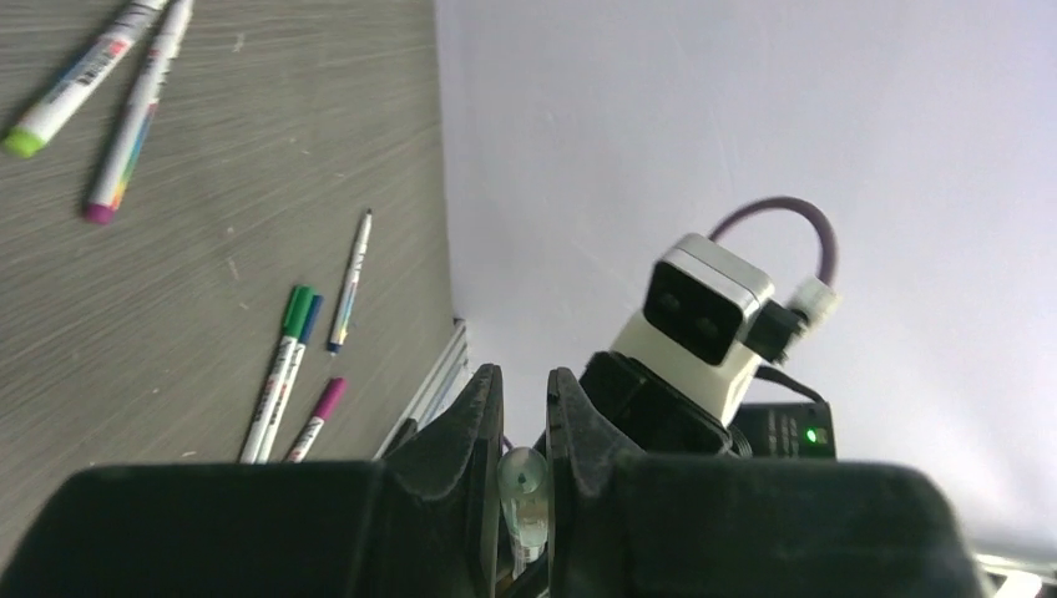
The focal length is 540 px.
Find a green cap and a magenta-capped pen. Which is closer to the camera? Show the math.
Green cap: at (298, 304), depth ≈ 39.5 cm
Magenta-capped pen: at (335, 386), depth ≈ 46.0 cm
Depths: 39.5 < 46.0
Closer: green cap
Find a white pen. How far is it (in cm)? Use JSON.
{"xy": [41, 121], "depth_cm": 21.4}
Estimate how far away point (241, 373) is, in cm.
35.4
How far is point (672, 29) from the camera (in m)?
0.57
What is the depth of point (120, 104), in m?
0.25
